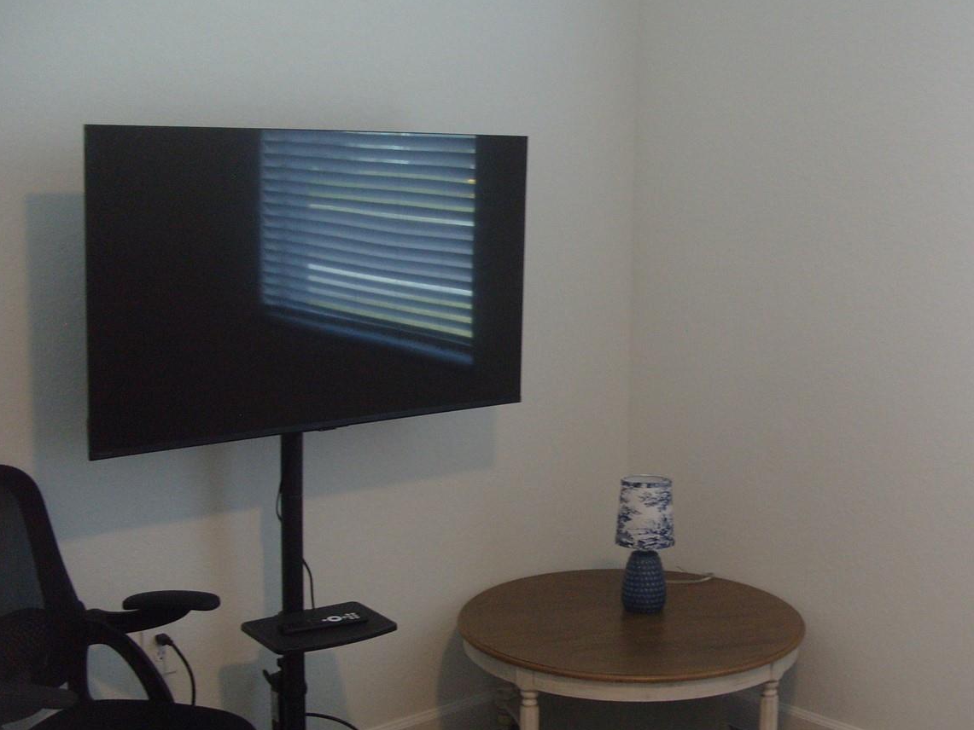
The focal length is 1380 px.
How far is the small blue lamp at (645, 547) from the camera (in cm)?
373.4
